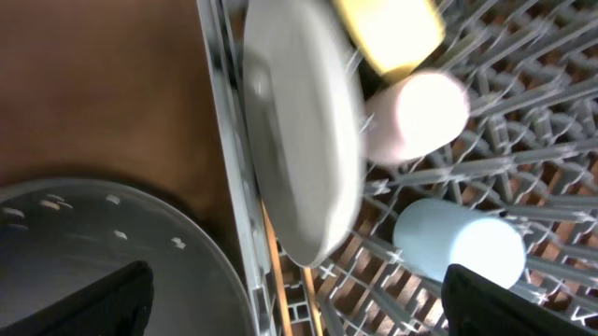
### the plate at (299,140) vs the yellow bowl at (388,29), which is further away
yellow bowl

### Find the depth of the spot at pixel (401,121). Answer in millimetres. Number only.
227

### Tell me how far it is between the yellow bowl at (388,29) and the spot at pixel (401,121). Answer in millimetres. Number only.
68

### I'd like the distance from the camera to the spot at pixel (106,245). Answer in millimetres. Number only.
306

### How far does the camera sit from the spot at pixel (533,119), in millimetres? Number only.
326

